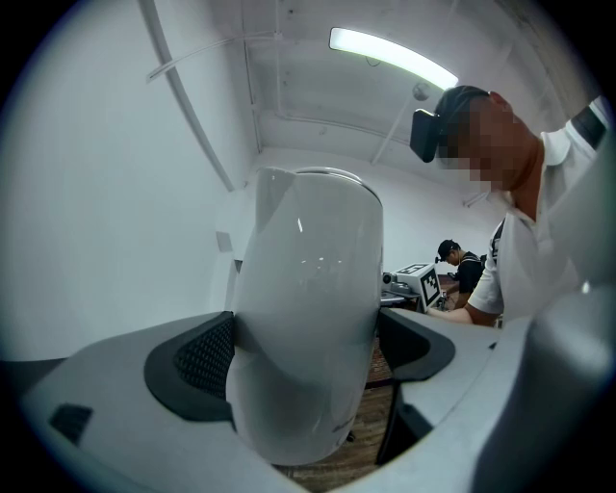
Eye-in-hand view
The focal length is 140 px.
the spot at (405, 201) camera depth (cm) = 178
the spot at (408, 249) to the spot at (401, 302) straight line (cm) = 177
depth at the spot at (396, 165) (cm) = 190
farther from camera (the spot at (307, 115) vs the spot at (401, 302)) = spot at (307, 115)
